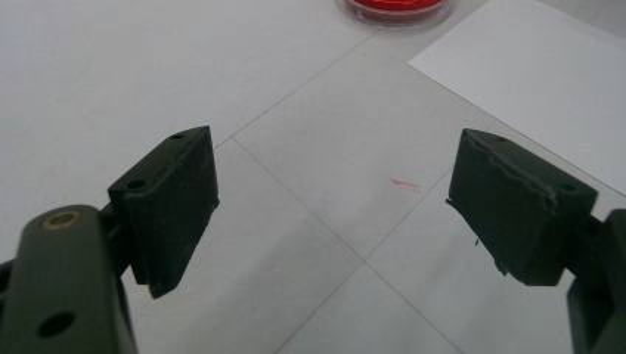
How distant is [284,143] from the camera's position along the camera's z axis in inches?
6.44

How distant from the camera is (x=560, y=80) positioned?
176mm

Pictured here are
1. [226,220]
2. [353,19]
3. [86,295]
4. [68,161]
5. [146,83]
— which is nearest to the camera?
[86,295]

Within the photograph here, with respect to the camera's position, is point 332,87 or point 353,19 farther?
point 353,19

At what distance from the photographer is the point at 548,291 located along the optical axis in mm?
122

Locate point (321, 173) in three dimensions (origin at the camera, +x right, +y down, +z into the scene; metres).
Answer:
(0.004, -0.002, 0.154)

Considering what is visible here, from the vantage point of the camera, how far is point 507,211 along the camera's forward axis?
0.223 feet

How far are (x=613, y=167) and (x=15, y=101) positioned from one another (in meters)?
0.32

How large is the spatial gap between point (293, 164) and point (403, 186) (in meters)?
0.05

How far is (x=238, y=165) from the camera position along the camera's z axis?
15.8 cm

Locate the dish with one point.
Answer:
(397, 9)

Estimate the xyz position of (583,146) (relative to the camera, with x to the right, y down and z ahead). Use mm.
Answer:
(131, -15, 153)

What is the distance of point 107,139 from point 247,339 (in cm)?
13.0

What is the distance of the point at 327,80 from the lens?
18.5 cm

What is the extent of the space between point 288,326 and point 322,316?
0.044ft

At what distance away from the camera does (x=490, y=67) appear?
18.4 centimetres

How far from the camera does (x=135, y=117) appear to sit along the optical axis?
178 millimetres

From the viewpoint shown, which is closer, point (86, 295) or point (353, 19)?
point (86, 295)
